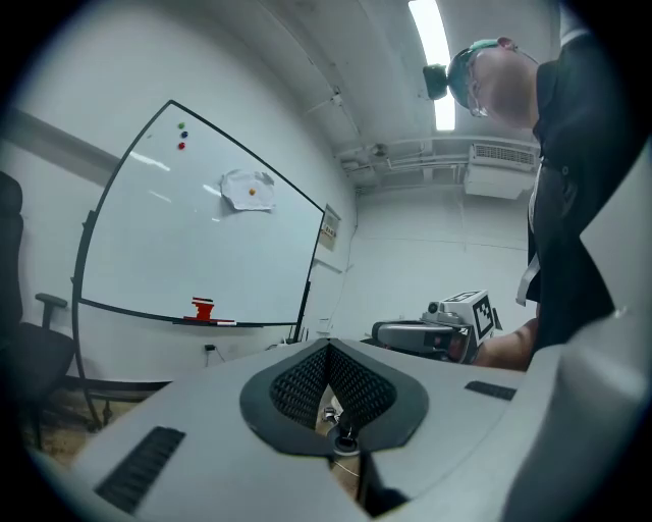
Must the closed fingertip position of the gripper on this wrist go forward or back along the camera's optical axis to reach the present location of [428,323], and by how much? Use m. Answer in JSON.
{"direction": "forward", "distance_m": 0.088}

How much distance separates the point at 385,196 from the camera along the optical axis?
261.3 centimetres

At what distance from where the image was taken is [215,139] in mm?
534

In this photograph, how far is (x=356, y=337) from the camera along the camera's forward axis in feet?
7.248

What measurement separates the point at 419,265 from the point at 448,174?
1.675 meters

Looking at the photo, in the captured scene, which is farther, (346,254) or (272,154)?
(346,254)

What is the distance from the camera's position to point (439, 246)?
1984mm

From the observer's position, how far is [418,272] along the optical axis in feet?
6.742

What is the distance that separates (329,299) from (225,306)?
1767 mm

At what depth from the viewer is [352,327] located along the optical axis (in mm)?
2275

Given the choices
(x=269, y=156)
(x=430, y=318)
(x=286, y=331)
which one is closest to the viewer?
(x=430, y=318)

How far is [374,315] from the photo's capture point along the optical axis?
2.188m

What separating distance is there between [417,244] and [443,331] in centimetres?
239.4

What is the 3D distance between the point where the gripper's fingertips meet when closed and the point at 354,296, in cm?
241.1

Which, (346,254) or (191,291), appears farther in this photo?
(346,254)

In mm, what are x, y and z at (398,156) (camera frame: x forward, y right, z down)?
(1933, 1118, -1610)

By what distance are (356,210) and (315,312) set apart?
1.975 metres

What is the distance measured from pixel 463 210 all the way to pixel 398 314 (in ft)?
6.336

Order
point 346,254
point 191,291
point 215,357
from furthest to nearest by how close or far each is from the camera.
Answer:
point 346,254
point 215,357
point 191,291

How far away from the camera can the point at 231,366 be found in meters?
0.063

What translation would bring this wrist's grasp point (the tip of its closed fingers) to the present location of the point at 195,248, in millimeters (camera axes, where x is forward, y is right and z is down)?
(446, -576, -116)

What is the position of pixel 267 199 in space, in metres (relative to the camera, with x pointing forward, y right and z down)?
(0.826, -0.333, -0.367)

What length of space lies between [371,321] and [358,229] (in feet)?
5.198

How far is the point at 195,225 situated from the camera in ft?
1.796

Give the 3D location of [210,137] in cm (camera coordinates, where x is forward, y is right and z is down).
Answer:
(51.2, -55.0, -60.3)

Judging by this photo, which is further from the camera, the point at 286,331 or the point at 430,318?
the point at 286,331

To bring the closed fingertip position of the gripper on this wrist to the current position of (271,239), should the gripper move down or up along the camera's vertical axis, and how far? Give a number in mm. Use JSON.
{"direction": "up", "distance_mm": 193}
